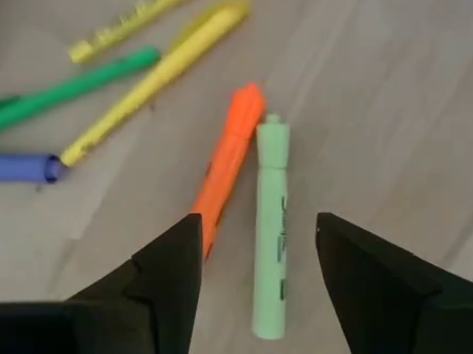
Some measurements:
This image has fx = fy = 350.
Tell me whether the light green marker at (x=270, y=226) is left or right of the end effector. Right.
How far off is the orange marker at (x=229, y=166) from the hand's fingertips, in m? 0.086 m.
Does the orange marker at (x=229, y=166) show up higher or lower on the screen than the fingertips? Higher.
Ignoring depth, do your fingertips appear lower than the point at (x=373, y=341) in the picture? No.
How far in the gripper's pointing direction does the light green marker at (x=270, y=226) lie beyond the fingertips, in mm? 72 mm.
